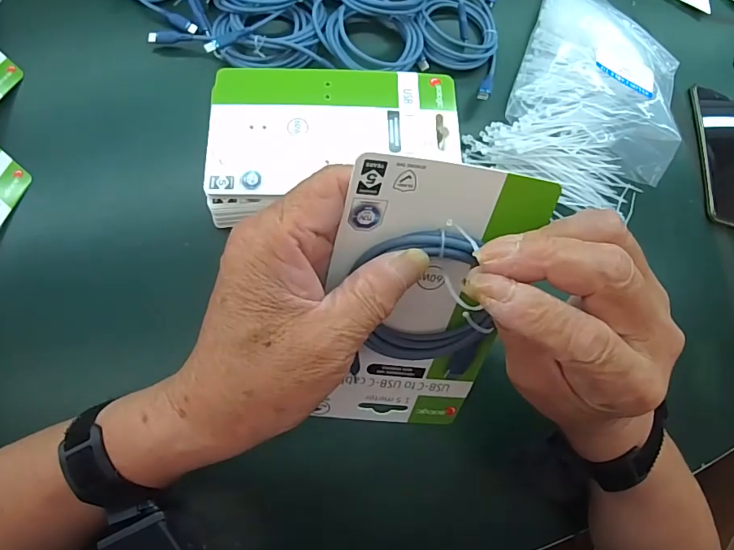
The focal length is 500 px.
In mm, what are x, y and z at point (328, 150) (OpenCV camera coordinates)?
(-27, -85, 335)

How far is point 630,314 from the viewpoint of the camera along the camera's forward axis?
176 millimetres

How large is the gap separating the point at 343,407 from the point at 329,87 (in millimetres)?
223

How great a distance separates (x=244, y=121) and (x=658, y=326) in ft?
0.94

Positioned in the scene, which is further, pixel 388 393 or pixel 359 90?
pixel 359 90

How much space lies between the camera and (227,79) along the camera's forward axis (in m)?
0.33

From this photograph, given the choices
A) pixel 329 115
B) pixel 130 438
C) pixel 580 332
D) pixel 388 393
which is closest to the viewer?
pixel 580 332

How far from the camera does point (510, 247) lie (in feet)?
0.62

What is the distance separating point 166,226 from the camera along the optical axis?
32.5 cm

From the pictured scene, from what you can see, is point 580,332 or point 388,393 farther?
point 388,393

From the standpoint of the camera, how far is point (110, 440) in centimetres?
20.2

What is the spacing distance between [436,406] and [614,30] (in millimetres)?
391

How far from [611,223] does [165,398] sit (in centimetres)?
20.4

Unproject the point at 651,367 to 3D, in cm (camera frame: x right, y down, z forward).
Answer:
(11.4, 3.9, 17.6)

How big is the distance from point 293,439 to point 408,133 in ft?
0.74

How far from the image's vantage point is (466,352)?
27.9 cm

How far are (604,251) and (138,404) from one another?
21.0 cm

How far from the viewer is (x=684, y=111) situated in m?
0.44

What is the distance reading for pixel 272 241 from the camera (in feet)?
0.64

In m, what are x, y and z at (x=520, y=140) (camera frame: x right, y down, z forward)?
(0.122, -0.107, 0.374)

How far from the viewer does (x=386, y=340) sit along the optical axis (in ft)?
0.85

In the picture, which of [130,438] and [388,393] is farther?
[388,393]

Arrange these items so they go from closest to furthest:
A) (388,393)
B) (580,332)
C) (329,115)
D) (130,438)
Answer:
(580,332)
(130,438)
(388,393)
(329,115)
